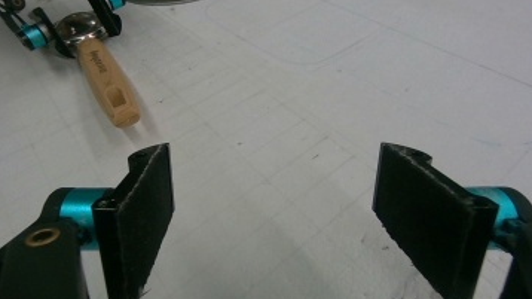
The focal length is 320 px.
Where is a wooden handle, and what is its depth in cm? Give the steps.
Pixel: (112, 89)
Endpoints: (92, 91), (124, 73)
Span in the image = √((124 - 92)² + (91 - 73)²) = 37 px
Actual span ≈ 2.3 cm
Distance = focal length · actual span / span in the image = 320 · 2.3 / 37 = 19.9 cm
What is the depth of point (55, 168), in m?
0.19
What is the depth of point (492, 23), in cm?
24.9
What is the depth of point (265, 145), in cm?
18.6
